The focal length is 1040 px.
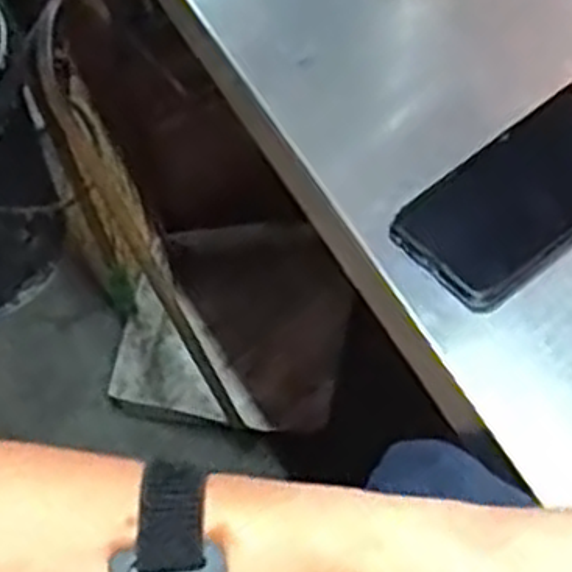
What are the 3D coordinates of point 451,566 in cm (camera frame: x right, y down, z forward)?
(5.0, 8.5, 31.0)

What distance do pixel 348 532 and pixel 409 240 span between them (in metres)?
0.299

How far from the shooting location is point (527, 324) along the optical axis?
22.54 inches

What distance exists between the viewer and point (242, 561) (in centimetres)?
31.6

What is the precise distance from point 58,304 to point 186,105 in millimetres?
340

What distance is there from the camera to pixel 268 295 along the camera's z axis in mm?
1380

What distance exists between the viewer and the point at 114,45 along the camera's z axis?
138.6 centimetres

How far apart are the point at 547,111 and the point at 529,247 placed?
10.4 cm

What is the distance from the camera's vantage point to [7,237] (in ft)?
4.409

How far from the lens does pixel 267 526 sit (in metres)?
0.322

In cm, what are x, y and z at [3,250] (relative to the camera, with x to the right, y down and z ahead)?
(-37.2, -4.7, 137.5)

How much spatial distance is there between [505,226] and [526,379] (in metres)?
0.094

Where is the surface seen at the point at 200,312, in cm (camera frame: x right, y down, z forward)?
(-11.5, 3.6, 139.7)

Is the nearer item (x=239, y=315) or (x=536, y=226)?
(x=536, y=226)

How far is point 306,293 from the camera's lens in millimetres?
1367

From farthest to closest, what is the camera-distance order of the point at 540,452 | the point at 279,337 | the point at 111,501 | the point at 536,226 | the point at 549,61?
the point at 279,337 → the point at 549,61 → the point at 536,226 → the point at 540,452 → the point at 111,501

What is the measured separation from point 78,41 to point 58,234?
260 mm

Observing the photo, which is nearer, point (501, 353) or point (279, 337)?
point (501, 353)

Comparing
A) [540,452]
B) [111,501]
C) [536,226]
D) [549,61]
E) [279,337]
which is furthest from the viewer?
[279,337]

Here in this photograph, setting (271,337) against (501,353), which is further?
(271,337)

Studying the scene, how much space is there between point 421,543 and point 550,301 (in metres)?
0.292

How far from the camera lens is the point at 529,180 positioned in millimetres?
616

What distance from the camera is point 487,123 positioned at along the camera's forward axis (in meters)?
0.648
